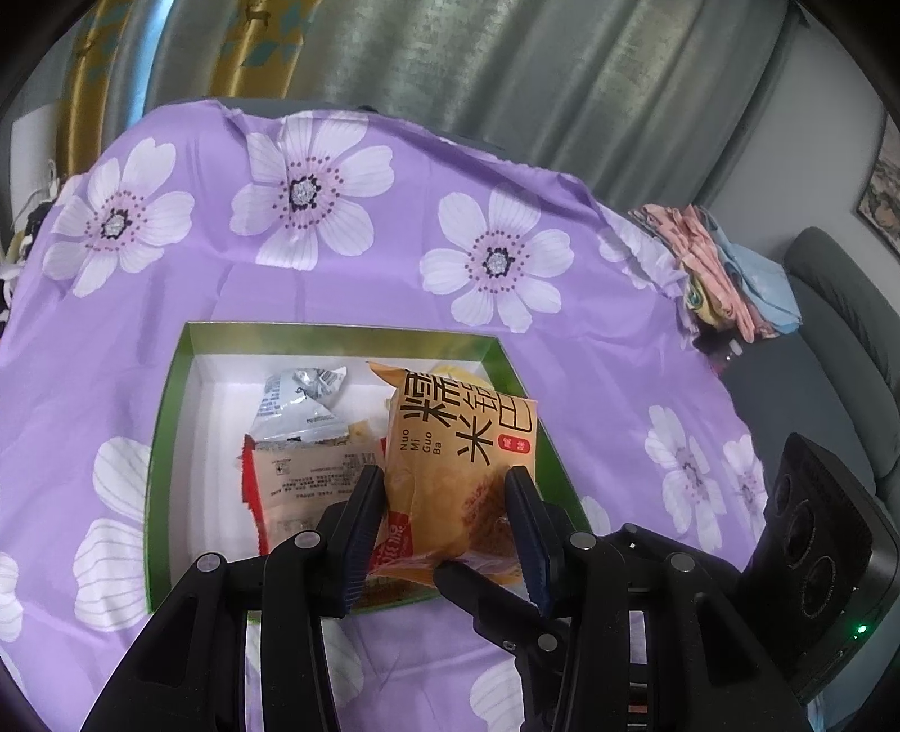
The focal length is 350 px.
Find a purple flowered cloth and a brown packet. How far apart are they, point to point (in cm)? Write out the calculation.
Purple flowered cloth: pixel (211, 211), depth ≈ 33.9 cm
Brown packet: pixel (454, 436), depth ≈ 11.4 cm
Offset across the image ≈ 40.0 cm
Depth offset = 33.9 − 11.4 = 22.5 cm
Straight-line distance = √(offset across the image² + depth offset²) = √(40.0² + 22.5²) = 45.9 cm
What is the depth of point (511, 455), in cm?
12.4
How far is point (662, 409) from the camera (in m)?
0.49
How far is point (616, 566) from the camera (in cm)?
6.5
